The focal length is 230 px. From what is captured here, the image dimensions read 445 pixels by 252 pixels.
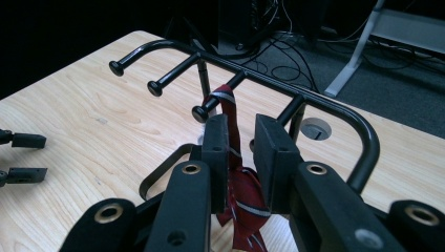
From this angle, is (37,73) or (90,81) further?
(37,73)

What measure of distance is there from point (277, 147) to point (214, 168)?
0.023m

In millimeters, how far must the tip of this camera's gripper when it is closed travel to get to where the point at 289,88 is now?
60

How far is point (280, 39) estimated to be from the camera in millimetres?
1796

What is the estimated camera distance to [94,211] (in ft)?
0.191

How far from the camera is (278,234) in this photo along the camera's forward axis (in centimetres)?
25.6

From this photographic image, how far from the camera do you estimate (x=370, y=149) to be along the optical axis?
0.113m

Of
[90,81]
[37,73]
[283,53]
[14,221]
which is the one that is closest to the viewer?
[14,221]

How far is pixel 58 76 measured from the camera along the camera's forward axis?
0.512 meters

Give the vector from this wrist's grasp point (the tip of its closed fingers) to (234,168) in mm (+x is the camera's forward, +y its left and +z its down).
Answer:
(90, -3, 29)

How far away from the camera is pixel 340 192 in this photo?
0.201ft

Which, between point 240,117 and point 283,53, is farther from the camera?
point 283,53

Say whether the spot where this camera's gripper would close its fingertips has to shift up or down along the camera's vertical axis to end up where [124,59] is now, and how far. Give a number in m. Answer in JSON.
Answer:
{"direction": "up", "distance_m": 0.063}

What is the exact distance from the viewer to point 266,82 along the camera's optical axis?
156mm

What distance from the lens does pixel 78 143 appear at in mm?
378

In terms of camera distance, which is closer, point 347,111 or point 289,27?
point 347,111

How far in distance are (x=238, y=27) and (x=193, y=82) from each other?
129.1 cm

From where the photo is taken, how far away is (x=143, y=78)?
1.600 feet

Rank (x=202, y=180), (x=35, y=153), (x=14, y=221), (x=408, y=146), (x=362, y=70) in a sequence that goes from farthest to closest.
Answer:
1. (x=362, y=70)
2. (x=35, y=153)
3. (x=408, y=146)
4. (x=14, y=221)
5. (x=202, y=180)

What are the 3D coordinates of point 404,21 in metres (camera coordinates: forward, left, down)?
(1.188, -0.962, -0.552)

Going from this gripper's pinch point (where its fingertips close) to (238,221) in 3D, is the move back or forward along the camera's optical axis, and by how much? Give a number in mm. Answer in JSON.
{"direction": "forward", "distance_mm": 81}

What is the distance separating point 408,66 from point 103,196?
188.3 cm

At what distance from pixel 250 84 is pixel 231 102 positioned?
0.310 metres

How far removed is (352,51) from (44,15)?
1.776 metres

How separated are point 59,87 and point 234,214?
1.583 feet

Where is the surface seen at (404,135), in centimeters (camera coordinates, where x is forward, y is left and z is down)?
(35.0, -28.4, 1.4)

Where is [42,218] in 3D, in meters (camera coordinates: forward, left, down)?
(0.294, 0.233, 0.120)
